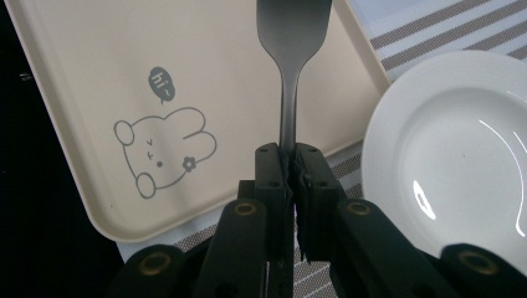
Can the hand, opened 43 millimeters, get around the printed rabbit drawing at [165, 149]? No
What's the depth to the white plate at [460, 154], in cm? 24.1 centimeters
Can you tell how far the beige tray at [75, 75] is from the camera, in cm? 22.4 centimeters
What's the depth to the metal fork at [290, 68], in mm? 94 millimeters
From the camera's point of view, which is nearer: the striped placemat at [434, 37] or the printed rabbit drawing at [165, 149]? The printed rabbit drawing
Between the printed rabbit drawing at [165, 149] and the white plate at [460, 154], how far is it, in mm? 258 millimeters
